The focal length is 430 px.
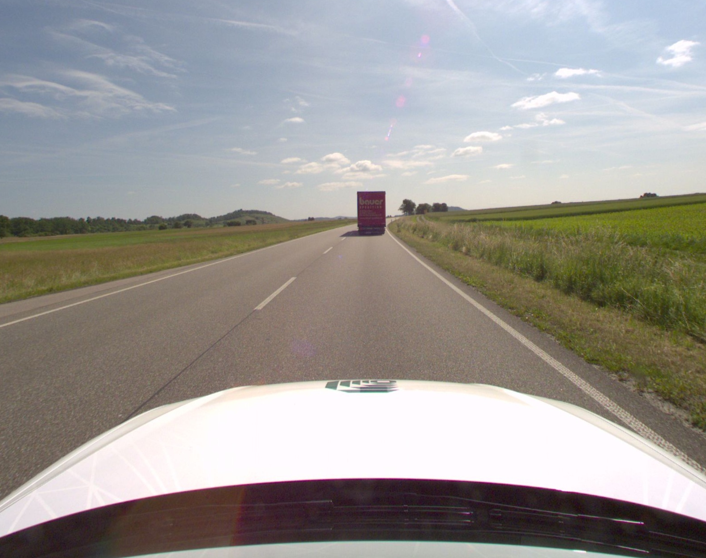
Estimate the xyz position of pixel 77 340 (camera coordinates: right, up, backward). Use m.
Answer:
(-3.61, -0.77, -5.88)

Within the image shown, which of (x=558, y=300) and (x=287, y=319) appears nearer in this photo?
(x=287, y=319)

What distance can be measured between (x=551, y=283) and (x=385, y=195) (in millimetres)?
28553

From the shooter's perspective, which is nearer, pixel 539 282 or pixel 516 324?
pixel 516 324

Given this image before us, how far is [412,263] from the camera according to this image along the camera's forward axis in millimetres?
14641

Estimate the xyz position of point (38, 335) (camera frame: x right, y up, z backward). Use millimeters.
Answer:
(-4352, -748, -6204)

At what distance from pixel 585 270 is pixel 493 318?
10.5 feet

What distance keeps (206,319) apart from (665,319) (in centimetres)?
666

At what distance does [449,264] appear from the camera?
13.4 metres

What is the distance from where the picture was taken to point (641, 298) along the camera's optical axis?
23.0ft

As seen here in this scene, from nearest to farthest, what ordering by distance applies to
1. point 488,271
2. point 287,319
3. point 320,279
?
point 287,319, point 320,279, point 488,271

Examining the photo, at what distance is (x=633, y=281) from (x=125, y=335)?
25.9 feet

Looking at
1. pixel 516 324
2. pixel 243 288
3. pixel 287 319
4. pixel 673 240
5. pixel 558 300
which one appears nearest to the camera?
pixel 516 324

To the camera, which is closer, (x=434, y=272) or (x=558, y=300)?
(x=558, y=300)

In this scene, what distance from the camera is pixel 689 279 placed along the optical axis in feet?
21.2

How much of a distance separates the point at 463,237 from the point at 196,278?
494 inches

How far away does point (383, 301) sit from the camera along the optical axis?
8007mm

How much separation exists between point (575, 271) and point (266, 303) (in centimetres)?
624

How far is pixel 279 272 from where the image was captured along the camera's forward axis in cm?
1269

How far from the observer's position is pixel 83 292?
34.1 feet

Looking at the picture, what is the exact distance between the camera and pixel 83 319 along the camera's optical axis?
287 inches

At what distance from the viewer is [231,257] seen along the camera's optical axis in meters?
19.0

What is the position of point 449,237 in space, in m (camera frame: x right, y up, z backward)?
(5.47, 2.39, -24.51)
